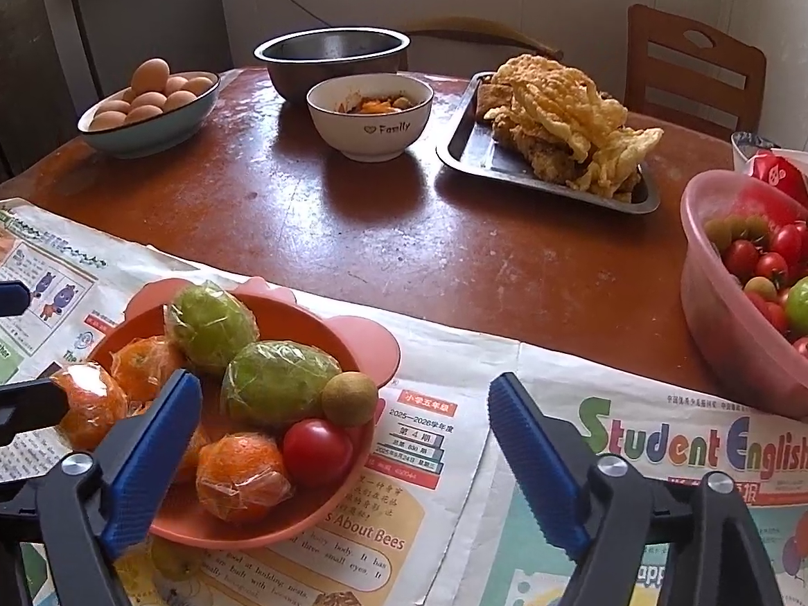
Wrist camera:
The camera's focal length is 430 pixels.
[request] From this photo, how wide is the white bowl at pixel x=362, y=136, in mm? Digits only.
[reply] 100
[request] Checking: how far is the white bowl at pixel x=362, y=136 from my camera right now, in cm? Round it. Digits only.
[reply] 34
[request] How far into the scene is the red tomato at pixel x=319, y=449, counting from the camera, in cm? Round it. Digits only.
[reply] 15
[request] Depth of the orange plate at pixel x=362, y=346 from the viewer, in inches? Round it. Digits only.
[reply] 8
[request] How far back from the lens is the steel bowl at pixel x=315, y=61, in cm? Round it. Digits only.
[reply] 41
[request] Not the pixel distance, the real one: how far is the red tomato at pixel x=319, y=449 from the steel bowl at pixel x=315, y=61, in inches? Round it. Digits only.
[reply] 15
